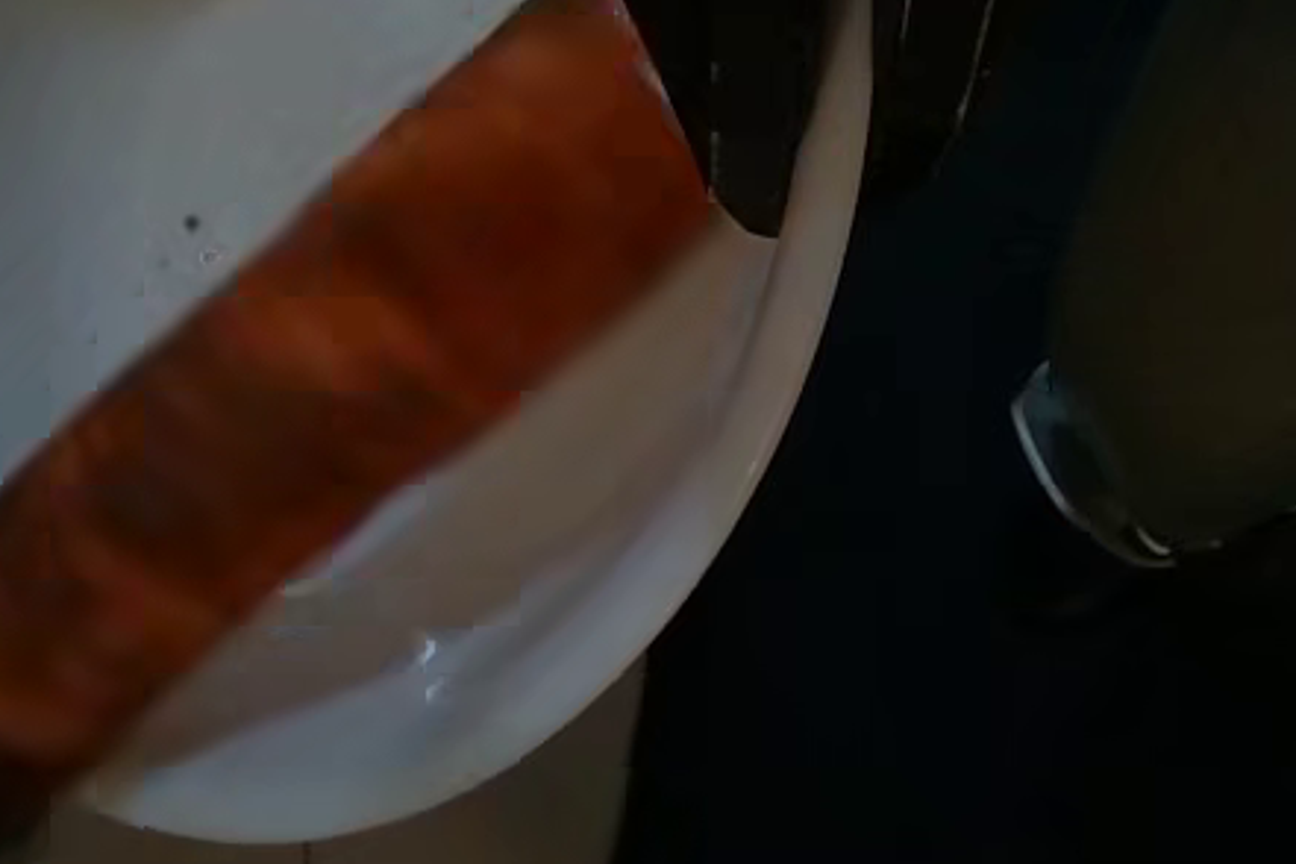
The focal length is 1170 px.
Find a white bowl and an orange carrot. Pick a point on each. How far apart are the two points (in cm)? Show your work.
White bowl: at (210, 19), depth ~ 16.3 cm
Orange carrot: at (324, 404), depth ~ 12.0 cm
Difference across the image ~ 6.1 cm
Depth difference = 16.3 - 12.0 = 4.3 cm
Total distance = sqrt(difference across the image**2 + depth difference**2) = sqrt(6.1**2 + 4.3**2) = 7.5 cm
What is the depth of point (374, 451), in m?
0.124
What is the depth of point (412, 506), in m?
0.138
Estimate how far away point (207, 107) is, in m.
0.163
